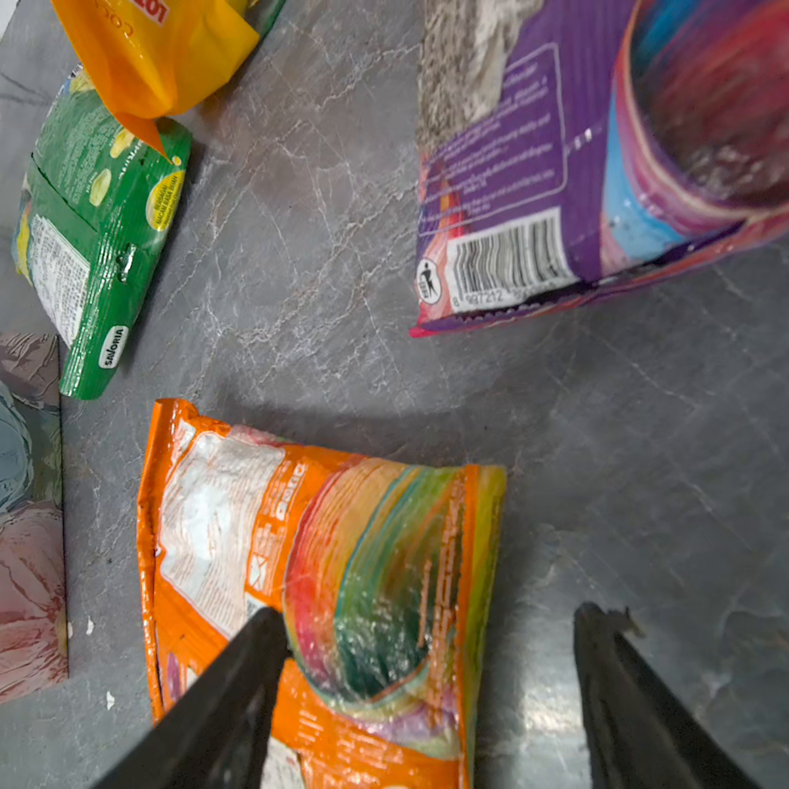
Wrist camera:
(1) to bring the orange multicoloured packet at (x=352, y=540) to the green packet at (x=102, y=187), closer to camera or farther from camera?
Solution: farther
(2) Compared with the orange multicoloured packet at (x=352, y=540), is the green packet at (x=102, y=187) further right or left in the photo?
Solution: left
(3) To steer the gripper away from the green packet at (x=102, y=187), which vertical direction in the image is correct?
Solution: down
